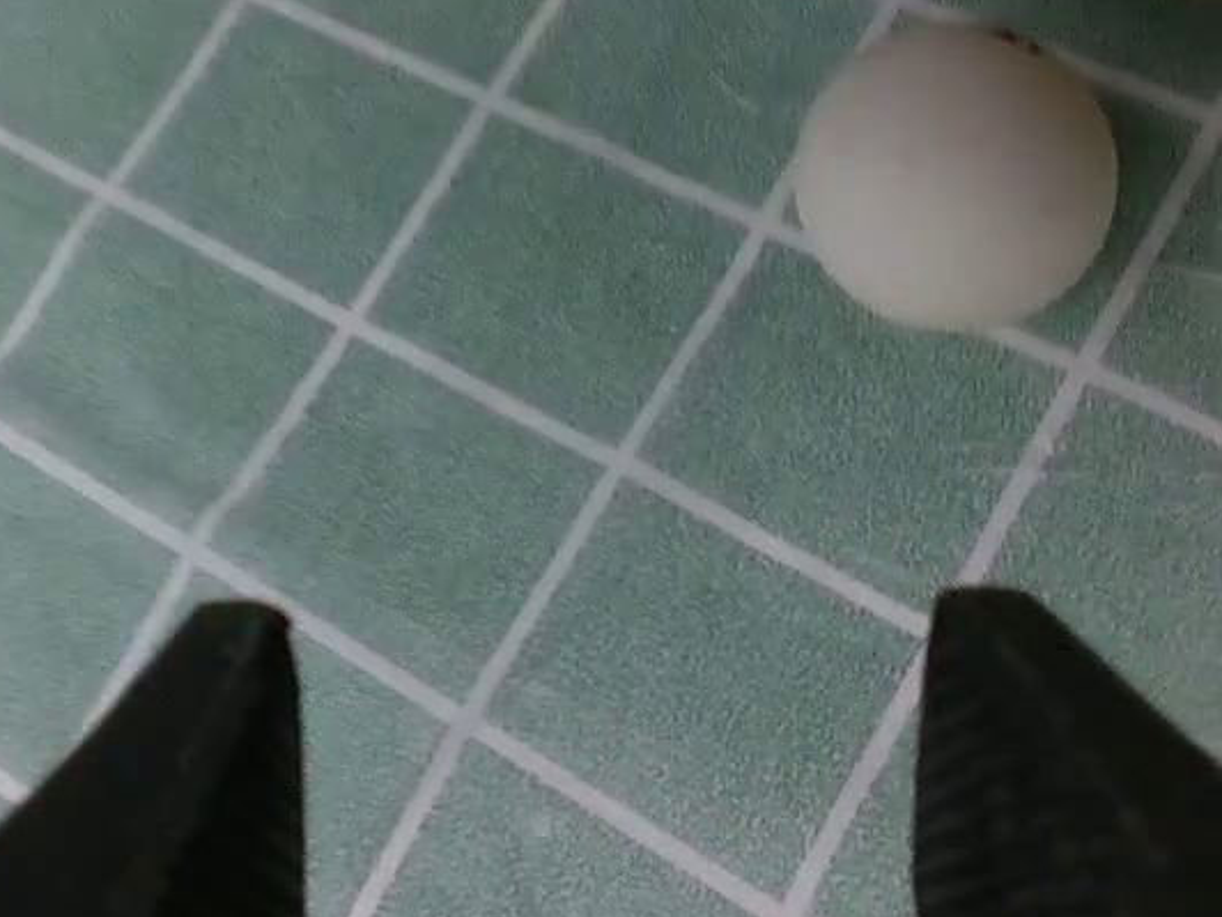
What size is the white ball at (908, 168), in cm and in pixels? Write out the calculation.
Physical size ~ 3.3 cm
Opposite edges: (799, 141), (1109, 218)
Apparent size = sqrt((1109 - 799)**2 + (218 - 141)**2) = 319 px
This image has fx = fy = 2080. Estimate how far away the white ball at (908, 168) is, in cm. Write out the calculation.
Depth = focal length * physical size / apparent size = 2080 * 3.3 / 319 = 21.5 cm
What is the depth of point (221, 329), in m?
0.244
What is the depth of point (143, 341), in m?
0.246
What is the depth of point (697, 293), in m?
0.230
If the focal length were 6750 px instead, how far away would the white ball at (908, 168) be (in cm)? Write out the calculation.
Depth = focal length * physical size / apparent size = 6750 * 3.3 / 319 = 69.8 cm
